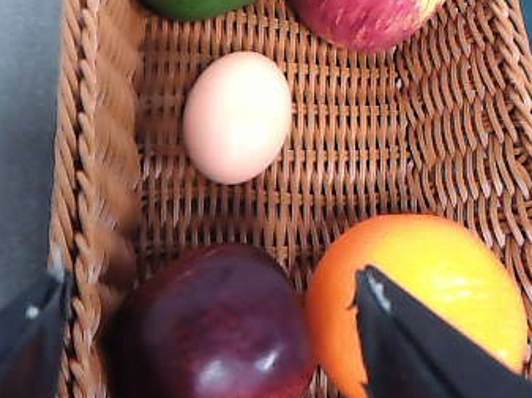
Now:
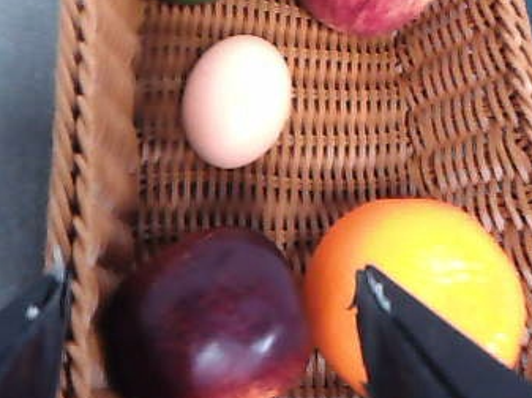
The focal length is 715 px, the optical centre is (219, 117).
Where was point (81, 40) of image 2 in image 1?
[82, 57]
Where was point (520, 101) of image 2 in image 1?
[519, 117]
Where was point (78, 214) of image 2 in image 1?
[80, 230]
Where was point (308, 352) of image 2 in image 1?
[311, 370]
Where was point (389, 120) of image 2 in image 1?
[389, 135]
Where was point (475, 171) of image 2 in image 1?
[476, 186]
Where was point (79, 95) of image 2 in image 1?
[81, 112]
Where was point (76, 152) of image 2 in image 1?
[78, 169]
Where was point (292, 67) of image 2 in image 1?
[292, 82]
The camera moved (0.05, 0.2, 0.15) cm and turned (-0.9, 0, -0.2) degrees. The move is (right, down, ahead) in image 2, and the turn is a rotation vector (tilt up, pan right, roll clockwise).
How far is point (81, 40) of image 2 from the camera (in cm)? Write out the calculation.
In image 1: (82, 57)
Lens distortion: small
Without the rotation = (82, 57) rotated by (0.9, 0, 0.2) degrees = (82, 45)
Disparity in y = 45 − 40 = 5 px, too small to triangulate
Depth by eye ≈ 26.2 cm
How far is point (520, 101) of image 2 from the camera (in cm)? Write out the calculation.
In image 1: (519, 117)
Lens distortion: small
Without the rotation = (519, 117) rotated by (0.9, 0, 0.2) degrees = (519, 107)
Disparity in y = 107 − 101 = 6 px, too small to triangulate
Depth by eye ≈ 29.8 cm
